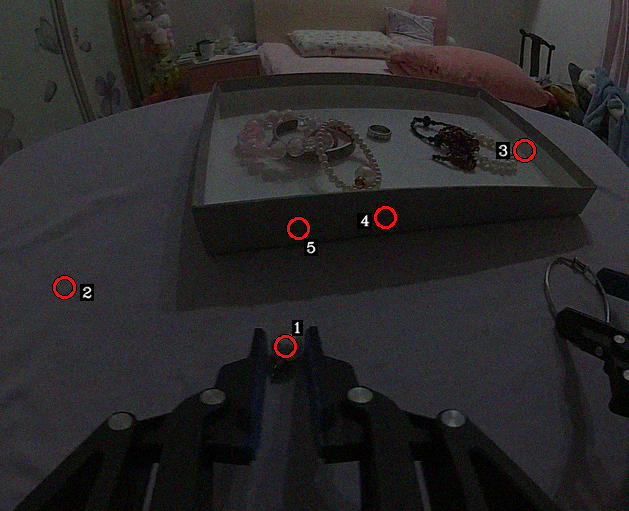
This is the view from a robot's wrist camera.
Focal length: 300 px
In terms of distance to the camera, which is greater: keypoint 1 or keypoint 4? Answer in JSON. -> {"value": "keypoint 4"}
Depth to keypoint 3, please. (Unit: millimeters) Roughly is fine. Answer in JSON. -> {"value_mm": 260}
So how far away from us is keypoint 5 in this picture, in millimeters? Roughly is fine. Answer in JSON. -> {"value_mm": 150}
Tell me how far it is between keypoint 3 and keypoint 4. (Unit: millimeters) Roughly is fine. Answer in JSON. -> {"value_mm": 240}
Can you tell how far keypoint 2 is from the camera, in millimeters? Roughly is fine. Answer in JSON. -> {"value_mm": 134}
